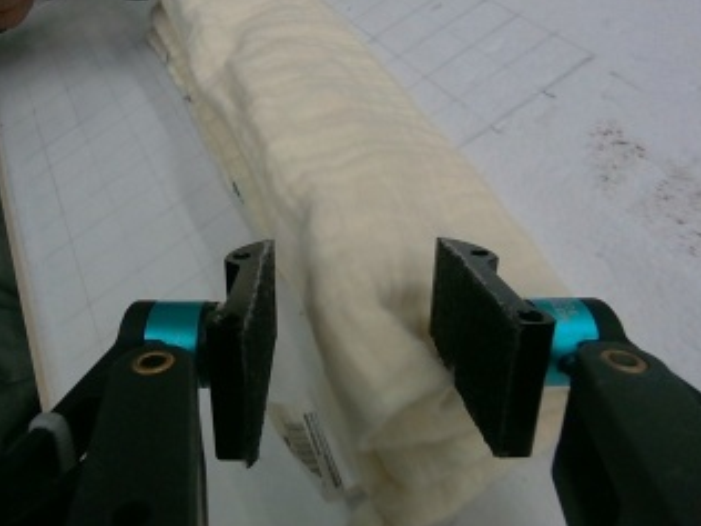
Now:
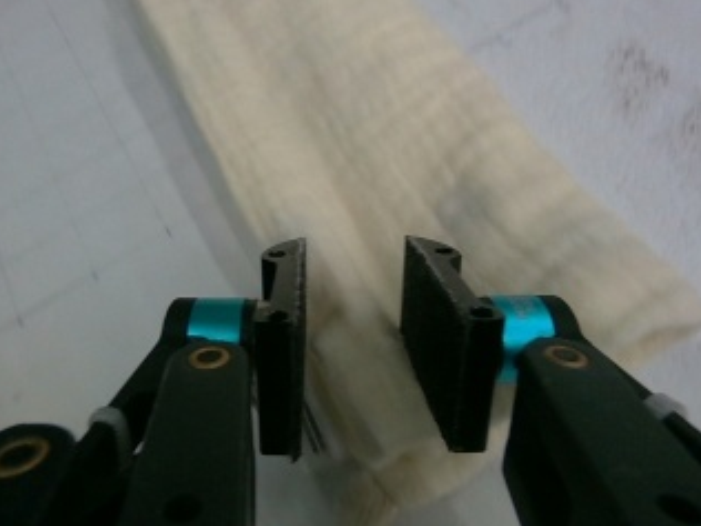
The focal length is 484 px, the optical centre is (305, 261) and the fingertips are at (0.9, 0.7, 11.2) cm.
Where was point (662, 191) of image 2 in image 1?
[638, 257]
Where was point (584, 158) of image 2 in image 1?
[567, 230]
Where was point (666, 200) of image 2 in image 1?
[642, 265]
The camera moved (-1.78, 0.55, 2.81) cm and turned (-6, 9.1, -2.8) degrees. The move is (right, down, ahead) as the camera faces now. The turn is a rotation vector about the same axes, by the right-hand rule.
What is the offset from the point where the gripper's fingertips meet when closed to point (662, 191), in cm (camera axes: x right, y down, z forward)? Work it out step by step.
Match in image 1: (638, 257)
Lens distortion: small
Without the rotation = (638, 257) rotated by (6, -9.1, 2.8) degrees = (537, 222)
Shift in x = 537 - 662 = -125 px
Pixels from centre = 537 - 305 = 232 px
Depth = (focal length * move right - pixels from centre * move ahead) / shift = (484 * (-1.78) - 232 * 2.81) / (-125) = (-861.52 - 651.92) / (-125) = -1513.44 / (-125) = 12.1 cm
Right of the camera = (x - centre x) * depth / focal length = (662 - 305) * 12.1 / 484 = 8.9 cm
Down from the camera = (y - centre y) * depth / focal length = (191 - 261) * 12.1 / 484 = -1.8 cm
Offset = (right, down, depth) - fingertips = (8.9, -1.8, 12.1) - (0.9, 0.7, 11.2) = (8.0, -2.5, 0.9) cm
If I closed now, would that point be between the fingertips? no
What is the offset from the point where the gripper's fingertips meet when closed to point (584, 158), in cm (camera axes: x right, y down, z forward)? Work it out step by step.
Match in image 1: (567, 230)
Lens distortion: small
Without the rotation = (567, 230) rotated by (6, -9.1, 2.8) degrees = (479, 193)
Shift in x = 479 - 584 = -105 px
Pixels from centre = 479 - 305 = 174 px
Depth = (focal length * move right - pixels from centre * move ahead) / shift = (484 * (-1.78) - 174 * 2.81) / (-105) = (-861.52 - 488.94) / (-105) = -1350.46 / (-105) = 12.9 cm
Right of the camera = (x - centre x) * depth / focal length = (584 - 305) * 12.9 / 484 = 7.4 cm
Down from the camera = (y - centre y) * depth / focal length = (158 - 261) * 12.9 / 484 = -2.7 cm
Offset = (right, down, depth) - fingertips = (7.4, -2.7, 12.9) - (0.9, 0.7, 11.2) = (6.5, -3.4, 1.7) cm
If I closed now, would that point be between the fingertips? no
